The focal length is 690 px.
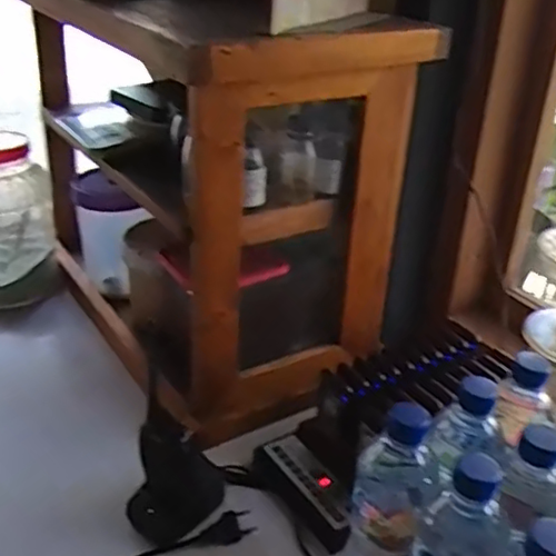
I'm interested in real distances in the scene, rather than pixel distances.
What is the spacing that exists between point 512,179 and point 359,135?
271mm

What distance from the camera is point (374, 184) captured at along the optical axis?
788mm

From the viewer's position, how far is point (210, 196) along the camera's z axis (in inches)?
27.42

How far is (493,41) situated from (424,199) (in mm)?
215

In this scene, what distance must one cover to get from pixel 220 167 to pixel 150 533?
14.43 inches

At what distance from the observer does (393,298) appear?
0.978 meters

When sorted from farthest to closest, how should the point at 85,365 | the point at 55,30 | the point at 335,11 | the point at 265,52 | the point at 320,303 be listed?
1. the point at 55,30
2. the point at 85,365
3. the point at 320,303
4. the point at 335,11
5. the point at 265,52

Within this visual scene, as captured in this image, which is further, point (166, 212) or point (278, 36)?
point (166, 212)

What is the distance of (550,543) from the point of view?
1.388 feet

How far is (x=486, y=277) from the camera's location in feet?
3.202

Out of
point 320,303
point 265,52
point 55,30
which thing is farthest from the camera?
point 55,30

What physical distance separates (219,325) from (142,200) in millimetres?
303

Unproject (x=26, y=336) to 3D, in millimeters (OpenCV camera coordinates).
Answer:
(-356, 82, 987)

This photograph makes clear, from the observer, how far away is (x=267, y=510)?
0.706m

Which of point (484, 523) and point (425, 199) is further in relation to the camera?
point (425, 199)

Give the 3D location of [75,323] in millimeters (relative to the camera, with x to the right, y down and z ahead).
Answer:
(-294, 65, 1008)

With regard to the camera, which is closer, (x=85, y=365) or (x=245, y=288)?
(x=245, y=288)

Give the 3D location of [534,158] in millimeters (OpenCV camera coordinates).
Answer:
(336, -157, 896)

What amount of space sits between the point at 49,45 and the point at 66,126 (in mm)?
154

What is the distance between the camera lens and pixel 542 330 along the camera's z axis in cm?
67.1

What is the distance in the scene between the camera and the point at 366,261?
844 millimetres

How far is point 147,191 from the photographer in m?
0.981

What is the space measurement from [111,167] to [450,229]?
0.462 m
